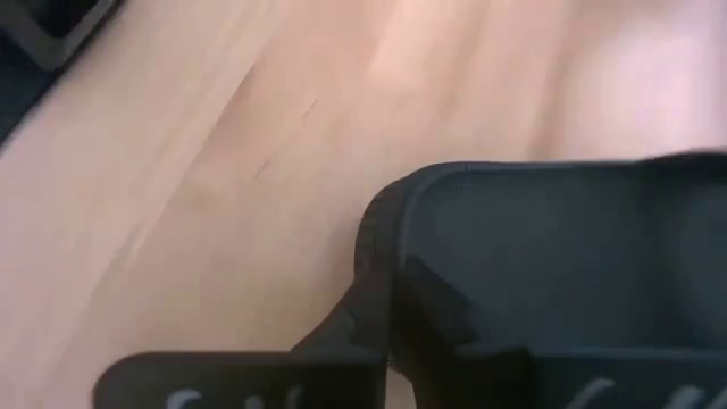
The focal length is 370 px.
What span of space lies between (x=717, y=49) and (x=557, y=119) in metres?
0.156

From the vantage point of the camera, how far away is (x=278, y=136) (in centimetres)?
15.1

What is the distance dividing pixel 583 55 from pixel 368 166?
152 mm

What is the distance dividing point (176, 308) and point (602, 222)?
0.182 metres

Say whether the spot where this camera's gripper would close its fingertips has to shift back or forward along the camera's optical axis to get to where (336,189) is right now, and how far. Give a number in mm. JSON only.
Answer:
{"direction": "forward", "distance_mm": 43}

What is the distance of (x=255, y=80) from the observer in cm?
15.4

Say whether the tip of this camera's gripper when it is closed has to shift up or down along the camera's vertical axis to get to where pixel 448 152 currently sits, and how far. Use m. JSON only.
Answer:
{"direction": "up", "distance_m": 0.043}

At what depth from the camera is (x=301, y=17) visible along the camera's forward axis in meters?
0.168

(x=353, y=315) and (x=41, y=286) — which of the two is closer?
(x=353, y=315)

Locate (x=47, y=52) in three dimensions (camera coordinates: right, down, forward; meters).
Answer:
(-0.109, -0.054, 0.127)

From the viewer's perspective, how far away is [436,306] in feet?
0.244

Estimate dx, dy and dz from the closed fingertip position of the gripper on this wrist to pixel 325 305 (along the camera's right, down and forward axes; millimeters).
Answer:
(-24, 19, 31)

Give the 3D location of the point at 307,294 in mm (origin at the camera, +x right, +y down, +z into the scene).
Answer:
(-20, 33, 139)

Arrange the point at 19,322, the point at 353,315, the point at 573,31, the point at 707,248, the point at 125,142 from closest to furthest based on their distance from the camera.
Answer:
the point at 353,315 → the point at 19,322 → the point at 125,142 → the point at 707,248 → the point at 573,31

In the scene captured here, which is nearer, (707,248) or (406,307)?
(406,307)

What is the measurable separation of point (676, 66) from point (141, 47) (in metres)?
0.300

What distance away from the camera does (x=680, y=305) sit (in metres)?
0.170

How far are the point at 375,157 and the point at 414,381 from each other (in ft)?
0.320

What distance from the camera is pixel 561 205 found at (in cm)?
16.2

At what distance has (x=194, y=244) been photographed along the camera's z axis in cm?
13.3

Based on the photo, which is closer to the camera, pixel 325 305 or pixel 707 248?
pixel 325 305

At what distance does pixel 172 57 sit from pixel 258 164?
0.056 metres

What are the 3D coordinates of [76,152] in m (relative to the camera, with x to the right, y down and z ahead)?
(-0.101, -0.019, 0.130)

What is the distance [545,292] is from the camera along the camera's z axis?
0.152 metres

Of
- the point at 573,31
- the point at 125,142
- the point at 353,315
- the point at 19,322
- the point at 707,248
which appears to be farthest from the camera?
the point at 573,31

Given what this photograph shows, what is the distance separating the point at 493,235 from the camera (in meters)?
0.148

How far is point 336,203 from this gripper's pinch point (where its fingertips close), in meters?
0.050
